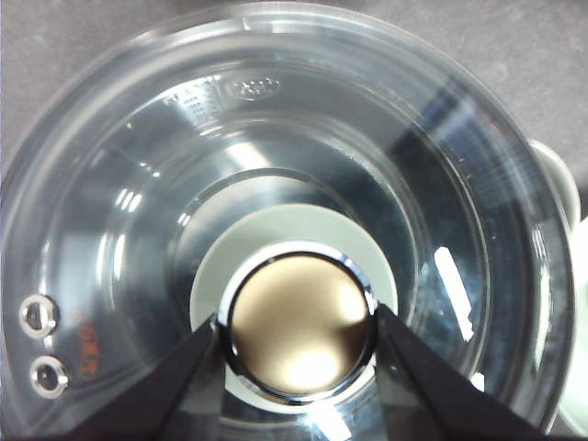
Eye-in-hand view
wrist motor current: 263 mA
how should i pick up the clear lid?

grip it by the knob in the middle and lift it straight up gently, since it may be breakable.

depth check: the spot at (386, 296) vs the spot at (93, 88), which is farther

the spot at (93, 88)

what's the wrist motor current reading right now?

the wrist motor current is 263 mA.

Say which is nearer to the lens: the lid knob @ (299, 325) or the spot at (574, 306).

the lid knob @ (299, 325)

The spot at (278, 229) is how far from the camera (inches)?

4.6 in

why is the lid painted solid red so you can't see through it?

it isn't, the lid is clear and see-through.

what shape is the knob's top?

it's round, like a disc.

